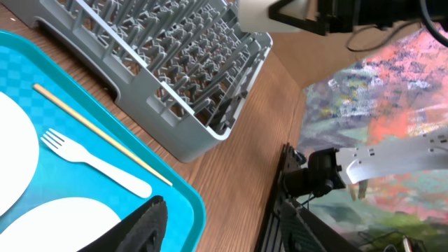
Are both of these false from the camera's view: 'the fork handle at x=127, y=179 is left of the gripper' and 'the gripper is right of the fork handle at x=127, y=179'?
No
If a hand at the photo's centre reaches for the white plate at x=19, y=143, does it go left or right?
Left
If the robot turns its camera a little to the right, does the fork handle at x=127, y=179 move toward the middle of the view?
No
